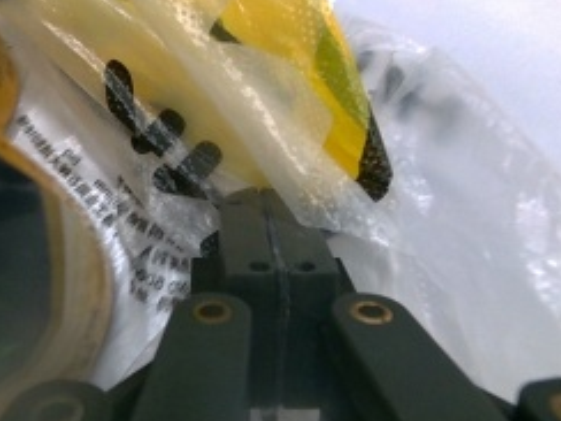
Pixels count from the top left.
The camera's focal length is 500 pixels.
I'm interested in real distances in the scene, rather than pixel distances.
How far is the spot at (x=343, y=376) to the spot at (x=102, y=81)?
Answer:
8.7 centimetres
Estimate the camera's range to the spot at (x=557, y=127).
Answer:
13.1 centimetres
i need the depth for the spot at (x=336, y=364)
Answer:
7.1 centimetres
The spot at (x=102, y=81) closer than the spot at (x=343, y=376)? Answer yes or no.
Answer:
No
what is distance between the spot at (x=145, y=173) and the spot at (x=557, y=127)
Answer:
10.1 centimetres
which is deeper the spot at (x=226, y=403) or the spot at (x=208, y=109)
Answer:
The spot at (x=208, y=109)
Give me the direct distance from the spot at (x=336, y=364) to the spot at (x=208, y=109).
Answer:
6.2 centimetres
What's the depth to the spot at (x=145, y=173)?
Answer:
11.4 centimetres
